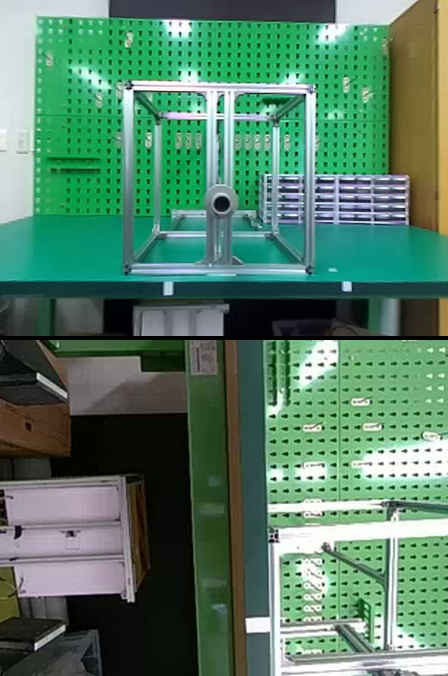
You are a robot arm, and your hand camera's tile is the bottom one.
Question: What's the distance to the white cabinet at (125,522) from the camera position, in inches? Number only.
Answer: 32.9

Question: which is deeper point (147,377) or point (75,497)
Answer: point (147,377)

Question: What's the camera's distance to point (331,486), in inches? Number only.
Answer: 49.8

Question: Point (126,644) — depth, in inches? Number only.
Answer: 50.7

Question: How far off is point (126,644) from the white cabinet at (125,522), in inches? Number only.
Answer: 28.8

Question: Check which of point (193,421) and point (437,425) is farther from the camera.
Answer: point (437,425)

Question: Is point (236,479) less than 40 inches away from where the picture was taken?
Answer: Yes.

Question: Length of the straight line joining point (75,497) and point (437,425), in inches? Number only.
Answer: 55.8

